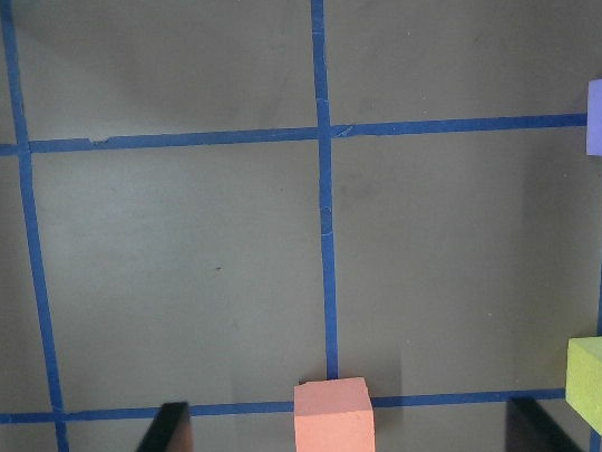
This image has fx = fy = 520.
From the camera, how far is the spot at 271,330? ~45.0 centimetres
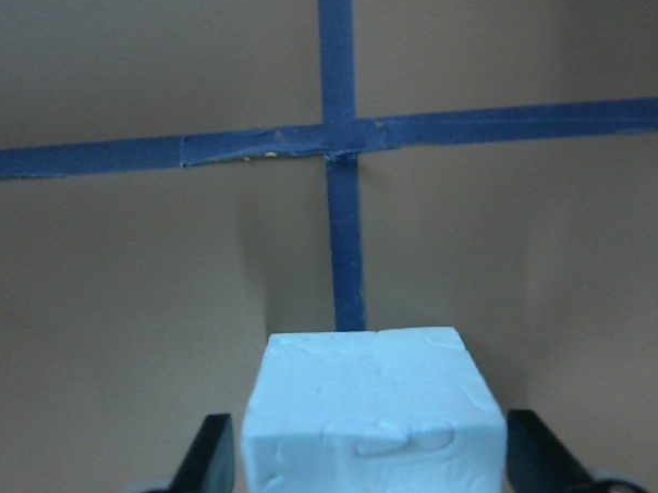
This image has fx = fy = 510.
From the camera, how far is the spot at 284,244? ~16.3 centimetres
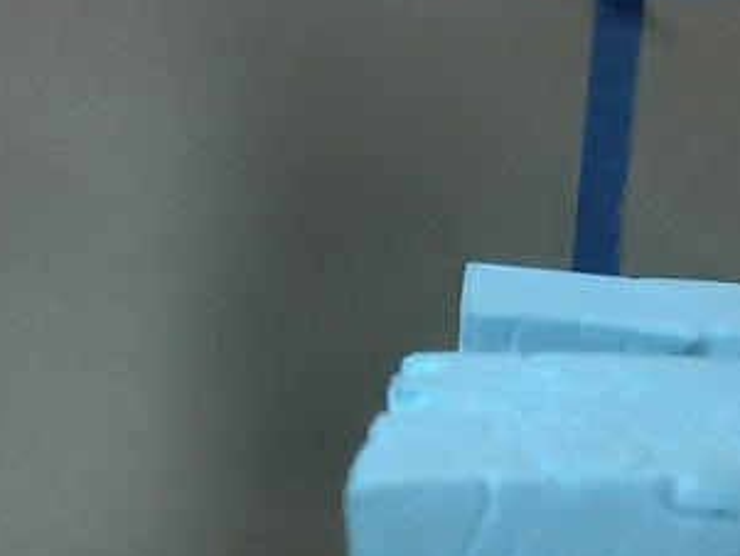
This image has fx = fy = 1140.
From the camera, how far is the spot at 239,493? ~25.1 centimetres
